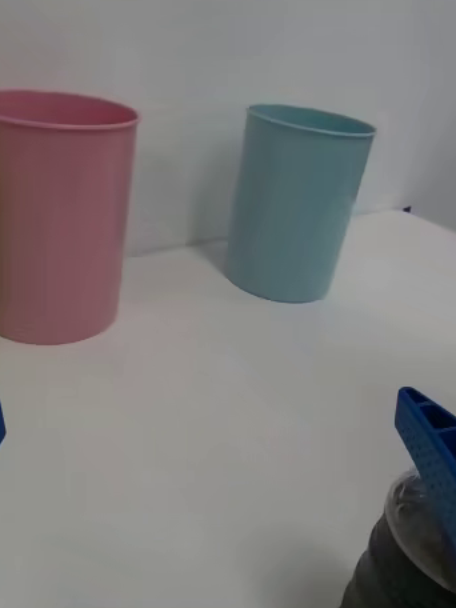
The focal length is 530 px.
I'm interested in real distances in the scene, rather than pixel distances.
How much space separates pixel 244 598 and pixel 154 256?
1.612 ft

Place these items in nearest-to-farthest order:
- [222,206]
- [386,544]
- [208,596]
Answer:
[386,544], [208,596], [222,206]

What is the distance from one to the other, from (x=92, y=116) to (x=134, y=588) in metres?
0.44

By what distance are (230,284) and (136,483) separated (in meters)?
0.35

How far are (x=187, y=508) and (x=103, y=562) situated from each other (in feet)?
0.23

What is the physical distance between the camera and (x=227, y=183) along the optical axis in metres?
0.77

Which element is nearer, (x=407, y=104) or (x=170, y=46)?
(x=170, y=46)

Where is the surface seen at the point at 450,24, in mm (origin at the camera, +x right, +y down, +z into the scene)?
(393, -494, 900)

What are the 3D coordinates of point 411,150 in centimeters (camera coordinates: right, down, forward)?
(35.8, -30.2, 101.7)

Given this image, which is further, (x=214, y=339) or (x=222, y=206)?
(x=222, y=206)

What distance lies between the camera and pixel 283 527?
38.8cm

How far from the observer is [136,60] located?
58.9 centimetres

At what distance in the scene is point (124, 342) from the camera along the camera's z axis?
55.5 cm

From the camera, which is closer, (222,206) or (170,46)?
(170,46)

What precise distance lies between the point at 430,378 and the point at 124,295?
1.181 feet

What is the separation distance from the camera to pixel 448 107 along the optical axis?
102.5 centimetres

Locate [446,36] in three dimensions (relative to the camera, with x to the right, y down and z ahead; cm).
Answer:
(39.0, -47.8, 91.2)

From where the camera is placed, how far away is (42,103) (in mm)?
536

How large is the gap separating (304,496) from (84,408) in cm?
19.6

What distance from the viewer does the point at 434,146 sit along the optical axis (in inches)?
41.71

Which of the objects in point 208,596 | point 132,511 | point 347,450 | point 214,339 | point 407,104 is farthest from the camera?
point 407,104

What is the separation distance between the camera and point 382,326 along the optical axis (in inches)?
26.26

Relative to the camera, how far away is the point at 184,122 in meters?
0.67
